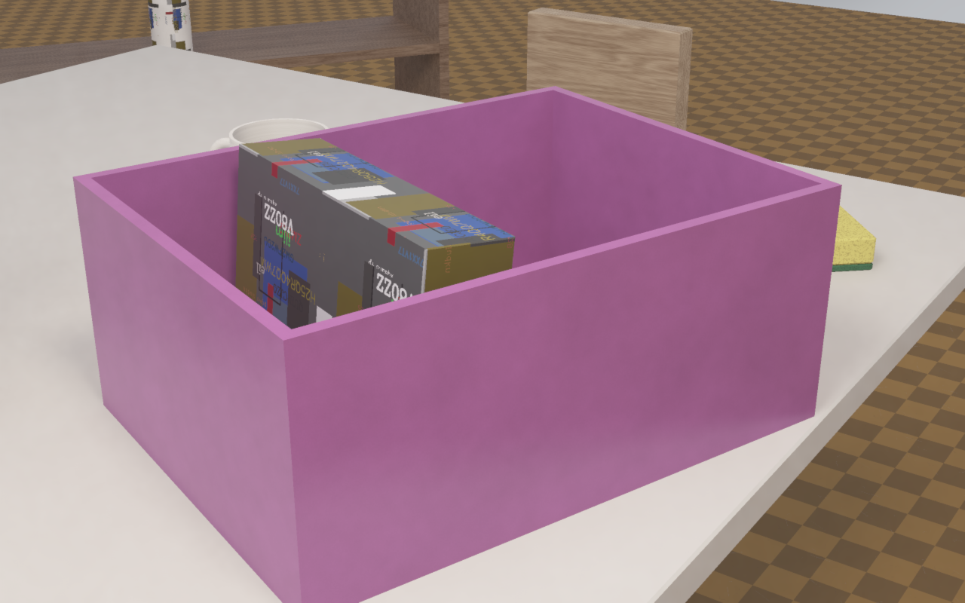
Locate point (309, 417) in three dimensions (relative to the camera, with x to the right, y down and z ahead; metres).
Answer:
(-0.087, 0.059, 0.656)

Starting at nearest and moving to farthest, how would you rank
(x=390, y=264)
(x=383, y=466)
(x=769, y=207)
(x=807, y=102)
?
(x=383, y=466)
(x=390, y=264)
(x=769, y=207)
(x=807, y=102)

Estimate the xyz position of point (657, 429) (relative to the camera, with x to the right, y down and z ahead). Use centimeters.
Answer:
(10.9, 8.0, 81.6)

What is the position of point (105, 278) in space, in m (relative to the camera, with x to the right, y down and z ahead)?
(-0.245, -0.015, 0.850)

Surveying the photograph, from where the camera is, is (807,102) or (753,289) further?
(807,102)

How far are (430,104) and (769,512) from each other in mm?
831

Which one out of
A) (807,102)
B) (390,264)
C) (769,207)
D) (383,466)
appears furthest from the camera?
(807,102)

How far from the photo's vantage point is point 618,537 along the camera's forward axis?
0.78 meters

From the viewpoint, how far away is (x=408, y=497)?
714mm

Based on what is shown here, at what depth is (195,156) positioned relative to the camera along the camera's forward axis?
89.5 cm

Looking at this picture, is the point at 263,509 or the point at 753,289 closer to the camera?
the point at 263,509

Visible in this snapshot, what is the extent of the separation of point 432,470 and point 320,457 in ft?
0.24

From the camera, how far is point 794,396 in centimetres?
88.9

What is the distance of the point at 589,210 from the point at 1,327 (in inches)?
18.87

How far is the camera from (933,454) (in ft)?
7.02

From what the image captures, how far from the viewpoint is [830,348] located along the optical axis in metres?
1.01

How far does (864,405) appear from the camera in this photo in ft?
7.52

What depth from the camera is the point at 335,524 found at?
0.69m

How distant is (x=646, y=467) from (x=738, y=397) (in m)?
0.08

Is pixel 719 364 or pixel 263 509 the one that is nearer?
pixel 263 509

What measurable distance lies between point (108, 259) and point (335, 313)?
15.4 cm

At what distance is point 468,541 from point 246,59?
1.59 m

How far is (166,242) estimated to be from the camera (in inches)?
29.50
